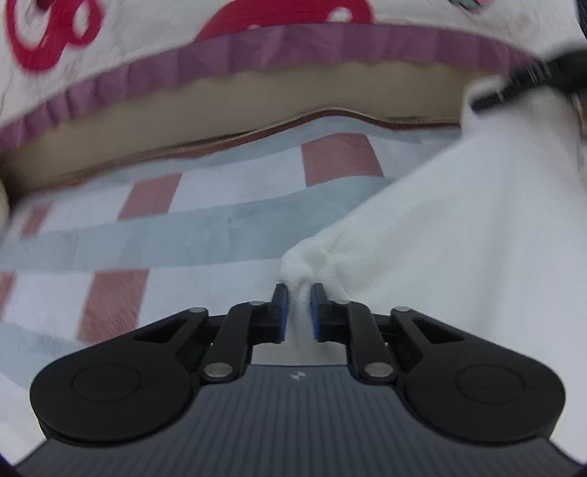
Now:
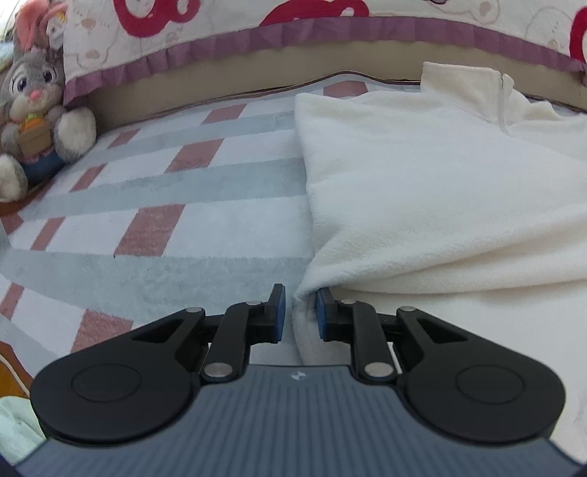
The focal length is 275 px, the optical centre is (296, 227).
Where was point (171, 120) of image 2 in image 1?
[84, 197]
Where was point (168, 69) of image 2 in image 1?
[72, 119]
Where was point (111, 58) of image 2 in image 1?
[7, 105]
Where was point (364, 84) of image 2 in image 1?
[365, 139]
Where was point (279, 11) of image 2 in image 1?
[226, 16]
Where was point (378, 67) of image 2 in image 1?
[378, 102]
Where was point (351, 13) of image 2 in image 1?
[345, 17]
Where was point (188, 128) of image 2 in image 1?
[101, 223]
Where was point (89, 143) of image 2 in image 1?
[2, 224]
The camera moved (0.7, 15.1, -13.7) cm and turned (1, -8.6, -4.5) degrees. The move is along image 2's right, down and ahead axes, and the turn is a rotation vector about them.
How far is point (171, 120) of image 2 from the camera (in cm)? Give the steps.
Same point in image 1: (84, 197)
Lens distortion: too large to triangulate
Estimated depth ≈ 46.5 cm
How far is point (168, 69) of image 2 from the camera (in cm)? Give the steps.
Same point in image 1: (72, 119)
Lens distortion: too large to triangulate
Estimated depth ≈ 44.2 cm
